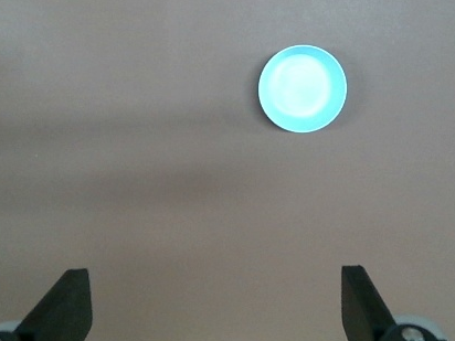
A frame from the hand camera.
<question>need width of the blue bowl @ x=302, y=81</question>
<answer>12.3 cm</answer>
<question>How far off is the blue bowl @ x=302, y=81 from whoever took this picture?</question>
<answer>61.7 cm.</answer>
